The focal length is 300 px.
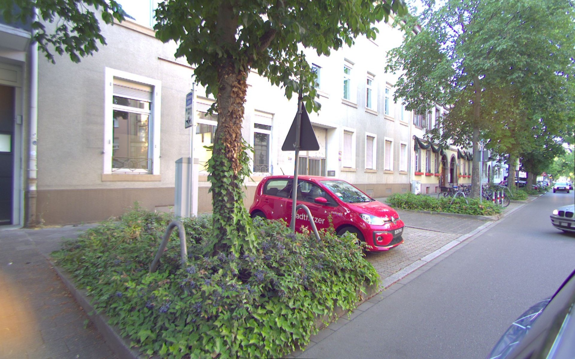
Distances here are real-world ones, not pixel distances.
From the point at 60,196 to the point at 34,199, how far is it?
0.50 meters

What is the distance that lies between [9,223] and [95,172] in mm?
2013

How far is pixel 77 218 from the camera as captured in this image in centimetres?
711

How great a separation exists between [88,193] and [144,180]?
140 cm

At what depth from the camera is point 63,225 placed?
6872 millimetres

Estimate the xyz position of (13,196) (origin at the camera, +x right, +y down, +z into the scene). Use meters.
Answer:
(-6.15, 0.45, 6.78)

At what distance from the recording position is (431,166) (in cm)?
2582

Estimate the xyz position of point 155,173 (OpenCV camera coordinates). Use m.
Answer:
(-3.67, -0.07, 8.49)

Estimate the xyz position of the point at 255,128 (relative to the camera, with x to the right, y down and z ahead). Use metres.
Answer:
(-1.10, -1.75, 11.41)

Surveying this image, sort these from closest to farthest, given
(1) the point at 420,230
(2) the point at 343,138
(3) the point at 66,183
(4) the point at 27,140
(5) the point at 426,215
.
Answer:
(4) the point at 27,140 → (3) the point at 66,183 → (1) the point at 420,230 → (5) the point at 426,215 → (2) the point at 343,138

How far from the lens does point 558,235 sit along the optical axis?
780 centimetres

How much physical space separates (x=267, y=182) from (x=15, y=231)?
17.4ft

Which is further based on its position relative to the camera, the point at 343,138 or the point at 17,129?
the point at 343,138

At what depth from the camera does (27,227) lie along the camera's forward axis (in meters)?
6.33

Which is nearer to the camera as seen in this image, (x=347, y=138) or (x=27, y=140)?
(x=27, y=140)

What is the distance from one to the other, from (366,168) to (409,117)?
24.8ft

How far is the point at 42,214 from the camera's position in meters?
6.61

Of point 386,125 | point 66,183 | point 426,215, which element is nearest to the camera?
point 66,183

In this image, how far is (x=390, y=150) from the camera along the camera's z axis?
20.0 meters

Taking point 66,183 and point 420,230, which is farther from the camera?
point 420,230

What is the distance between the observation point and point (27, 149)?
21.3ft

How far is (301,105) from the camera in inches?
180

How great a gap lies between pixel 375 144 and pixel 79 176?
15417 millimetres
